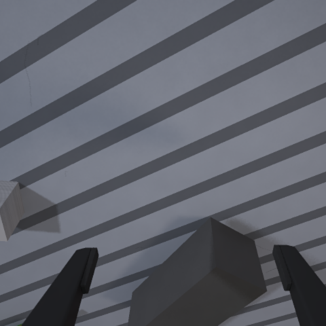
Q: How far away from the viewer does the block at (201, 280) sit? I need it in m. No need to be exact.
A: Close to 0.20 meters.
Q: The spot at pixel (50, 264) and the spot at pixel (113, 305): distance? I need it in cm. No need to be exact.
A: I get 7 centimeters.
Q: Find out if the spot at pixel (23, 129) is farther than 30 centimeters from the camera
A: No.
